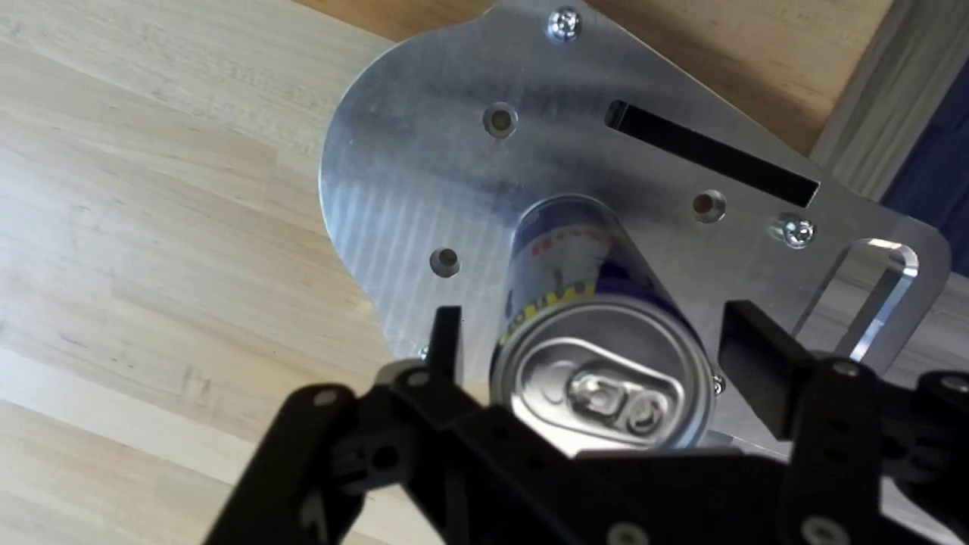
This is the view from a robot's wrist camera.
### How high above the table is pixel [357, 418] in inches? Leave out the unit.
6.9

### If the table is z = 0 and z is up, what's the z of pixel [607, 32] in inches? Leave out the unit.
0.8

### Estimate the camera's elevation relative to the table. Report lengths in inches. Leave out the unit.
10.7

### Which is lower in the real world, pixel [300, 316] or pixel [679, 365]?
pixel [300, 316]

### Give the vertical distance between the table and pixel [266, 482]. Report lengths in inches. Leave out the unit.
7.9

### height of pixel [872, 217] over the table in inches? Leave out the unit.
0.7

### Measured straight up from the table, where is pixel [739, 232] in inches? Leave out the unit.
0.7

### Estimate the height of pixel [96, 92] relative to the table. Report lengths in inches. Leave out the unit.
0.0

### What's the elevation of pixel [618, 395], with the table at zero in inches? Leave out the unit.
5.8

